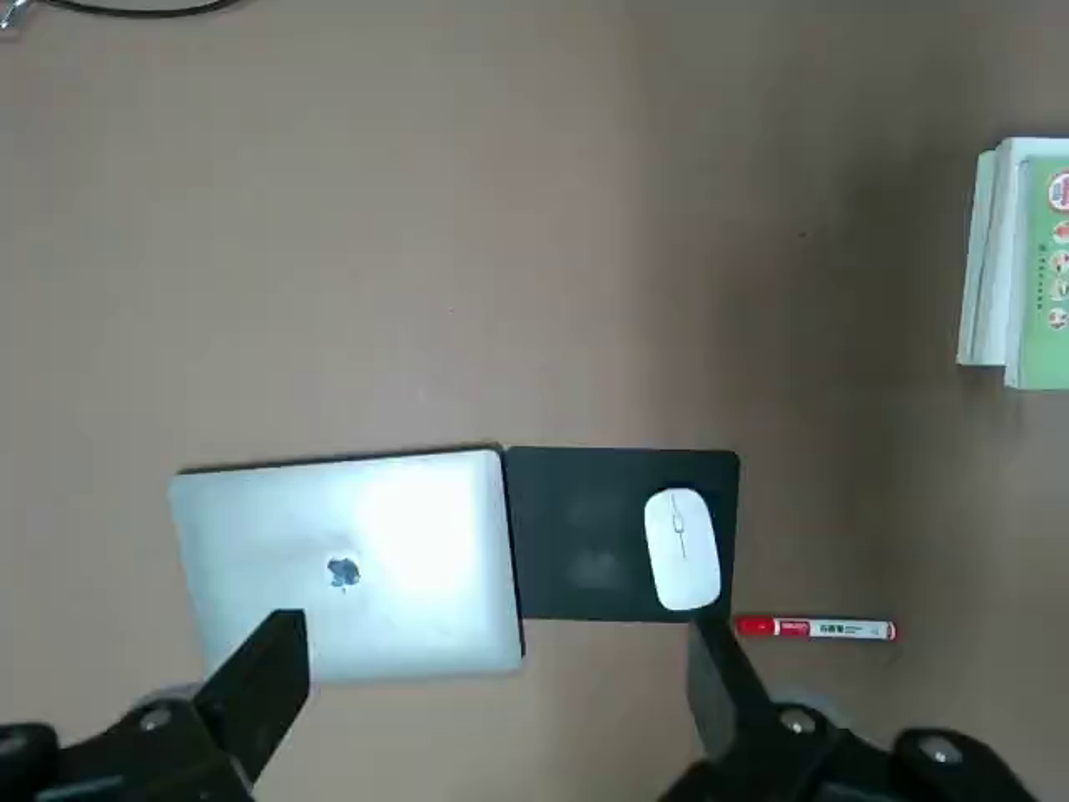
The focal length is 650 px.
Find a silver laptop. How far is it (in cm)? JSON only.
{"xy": [388, 547], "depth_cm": 59.0}
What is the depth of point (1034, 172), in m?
0.487
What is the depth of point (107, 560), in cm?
61.1
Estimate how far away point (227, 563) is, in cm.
60.0
